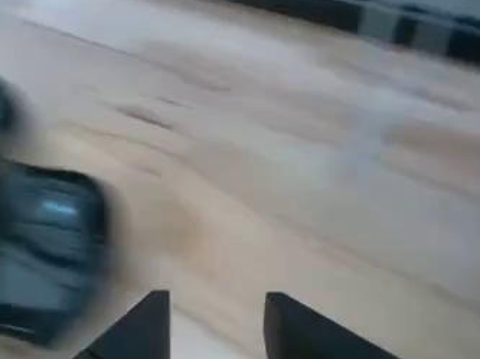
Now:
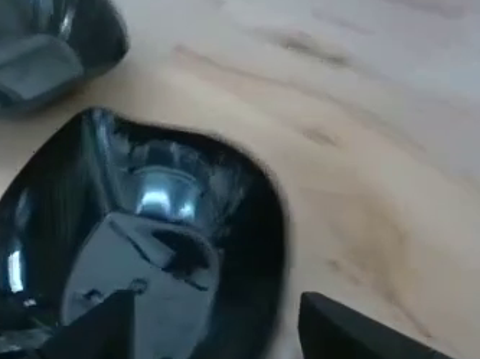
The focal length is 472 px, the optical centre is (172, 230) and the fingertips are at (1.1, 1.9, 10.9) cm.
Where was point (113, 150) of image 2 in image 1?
[18, 183]
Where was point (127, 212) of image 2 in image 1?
[30, 221]
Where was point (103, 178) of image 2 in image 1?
[15, 202]
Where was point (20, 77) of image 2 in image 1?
out of view
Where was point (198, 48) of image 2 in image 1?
[75, 119]
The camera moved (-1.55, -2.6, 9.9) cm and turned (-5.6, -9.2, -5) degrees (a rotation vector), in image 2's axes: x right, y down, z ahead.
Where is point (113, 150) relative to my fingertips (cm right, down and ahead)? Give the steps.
Same point in image 1: (18, 183)
Lens distortion: small, but the parallax is too slight for a reliable depth
Depth: about 14.4 cm
Right of the camera = (x - centre x) * depth / focal length = (113 - 172) * 14.4 / 472 = -1.8 cm
Down from the camera = (y - centre y) * depth / focal length = (150 - 230) * 14.4 / 472 = -2.4 cm
Offset = (right, down, depth) - fingertips = (-1.8, -2.4, 14.4) - (1.1, 1.9, 10.9) = (-2.9, -4.3, 3.5) cm
Would the fingertips close on that exact spot? no
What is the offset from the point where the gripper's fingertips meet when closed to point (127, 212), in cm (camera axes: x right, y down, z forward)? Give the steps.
Same point in image 1: (30, 221)
Lens distortion: small
Without the rotation = (30, 221) rotated by (5.6, 9.2, 5) degrees = (112, 167)
Shift in y = 167 - 212 = -45 px
Pixels from centre = 167 - 230 = -63 px
Depth = (focal length * move down - pixels from centre * move ahead) / shift = (472 * (-2.6) - (-63) * 9.9) / (-45) = (-1227.2 - (-623.7)) / (-45) = -603.5 / (-45) = 13.4 cm
Right of the camera = (x - centre x) * depth / focal length = (127 - 172) * 13.4 / 472 = -1.3 cm
Down from the camera = (y - centre y) * depth / focal length = (212 - 230) * 13.4 / 472 = -0.5 cm
Offset = (right, down, depth) - fingertips = (-1.3, -0.5, 13.4) - (1.1, 1.9, 10.9) = (-2.4, -2.4, 2.5) cm
Would the fingertips close on that exact spot? no
